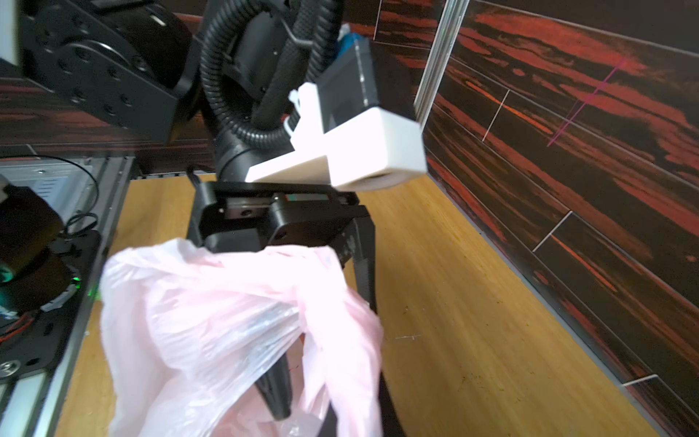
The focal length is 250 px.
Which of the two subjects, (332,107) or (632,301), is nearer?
(332,107)

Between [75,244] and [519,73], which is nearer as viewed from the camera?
[75,244]

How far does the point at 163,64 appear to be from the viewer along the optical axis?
0.149 metres

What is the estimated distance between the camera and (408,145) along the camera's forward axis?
0.307 feet

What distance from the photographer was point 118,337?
8.7cm

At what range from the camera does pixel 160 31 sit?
153 mm

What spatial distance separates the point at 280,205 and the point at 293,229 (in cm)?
1.4

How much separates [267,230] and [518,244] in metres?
0.570

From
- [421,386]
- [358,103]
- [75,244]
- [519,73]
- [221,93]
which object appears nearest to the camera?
[358,103]

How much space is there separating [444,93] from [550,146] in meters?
0.317

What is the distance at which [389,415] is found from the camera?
0.209 ft

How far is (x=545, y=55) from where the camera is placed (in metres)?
0.438

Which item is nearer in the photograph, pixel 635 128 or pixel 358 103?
pixel 358 103

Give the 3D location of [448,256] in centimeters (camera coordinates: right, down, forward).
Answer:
(19.1, 8.1, 51.5)

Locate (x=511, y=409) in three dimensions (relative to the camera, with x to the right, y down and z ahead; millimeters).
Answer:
(211, 251, 336)

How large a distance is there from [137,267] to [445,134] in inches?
28.27

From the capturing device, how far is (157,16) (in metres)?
0.157

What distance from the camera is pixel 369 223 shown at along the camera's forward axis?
0.168 metres

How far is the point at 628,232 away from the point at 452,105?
17.22 inches

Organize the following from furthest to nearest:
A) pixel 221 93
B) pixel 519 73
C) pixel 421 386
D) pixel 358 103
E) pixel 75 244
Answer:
pixel 519 73 > pixel 75 244 > pixel 421 386 > pixel 221 93 > pixel 358 103

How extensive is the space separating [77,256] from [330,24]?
502mm

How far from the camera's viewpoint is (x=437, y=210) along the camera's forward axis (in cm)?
61.5

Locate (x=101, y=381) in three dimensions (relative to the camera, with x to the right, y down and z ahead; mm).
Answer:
(-295, 179, 281)
